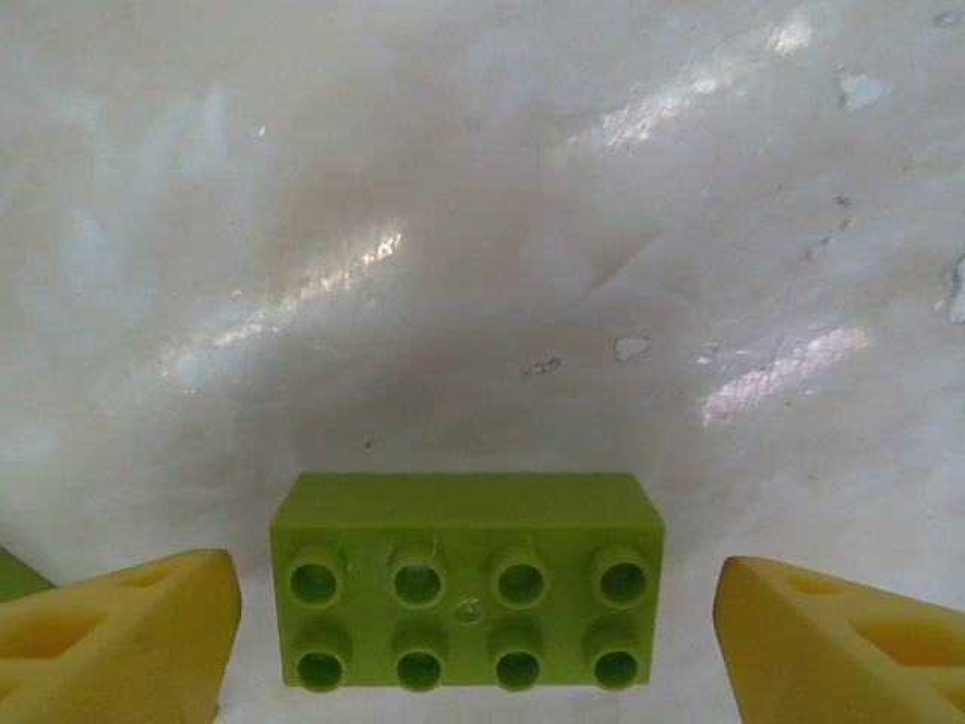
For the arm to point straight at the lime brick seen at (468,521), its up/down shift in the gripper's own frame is 0.008 metres up.
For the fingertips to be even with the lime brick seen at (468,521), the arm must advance 0.006 metres.
